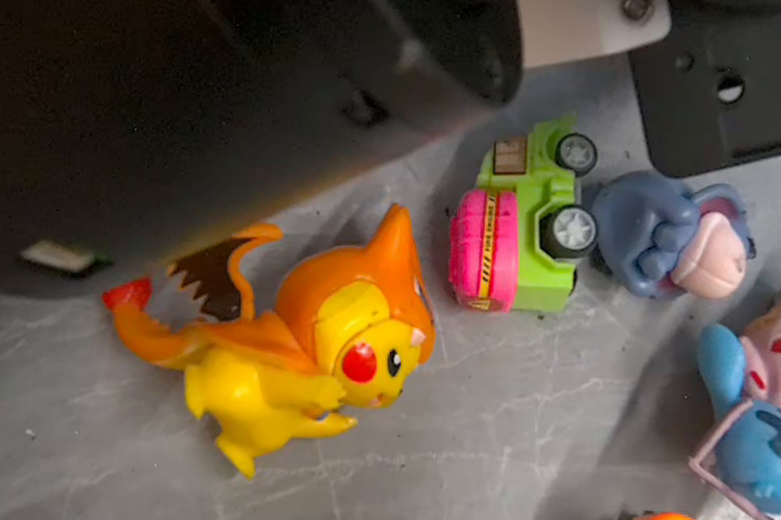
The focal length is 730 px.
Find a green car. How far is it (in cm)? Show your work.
Location: (525, 232)
Endpoints: (523, 135), (523, 310)
Size in pixels = 310 - 135 = 175 px
Physical size ≈ 4.5 cm
Distance = focal length * physical size / size in pixels = 730 * 4.5 / 175 = 18.8 cm
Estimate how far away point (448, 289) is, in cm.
21.0
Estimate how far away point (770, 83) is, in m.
0.134
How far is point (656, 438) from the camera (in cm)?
20.3
